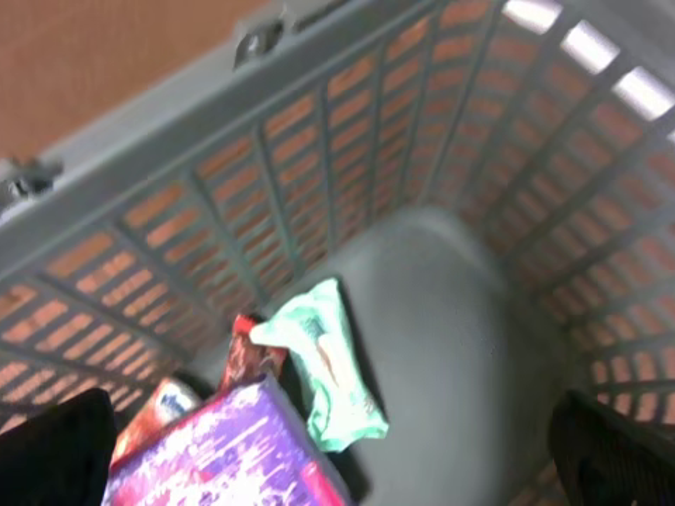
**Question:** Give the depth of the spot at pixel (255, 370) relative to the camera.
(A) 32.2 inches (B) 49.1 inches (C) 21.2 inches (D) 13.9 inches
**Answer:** D

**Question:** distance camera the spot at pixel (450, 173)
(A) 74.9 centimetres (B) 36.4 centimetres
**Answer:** B

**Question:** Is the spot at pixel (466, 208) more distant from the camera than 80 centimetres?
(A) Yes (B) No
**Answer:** B

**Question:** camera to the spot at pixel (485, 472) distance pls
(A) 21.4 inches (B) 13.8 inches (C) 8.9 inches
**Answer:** B

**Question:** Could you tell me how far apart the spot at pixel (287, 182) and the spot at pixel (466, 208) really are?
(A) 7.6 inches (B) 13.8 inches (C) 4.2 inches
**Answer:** A

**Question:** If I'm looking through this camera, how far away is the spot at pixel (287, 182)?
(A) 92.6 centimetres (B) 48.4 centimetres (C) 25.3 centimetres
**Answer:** C

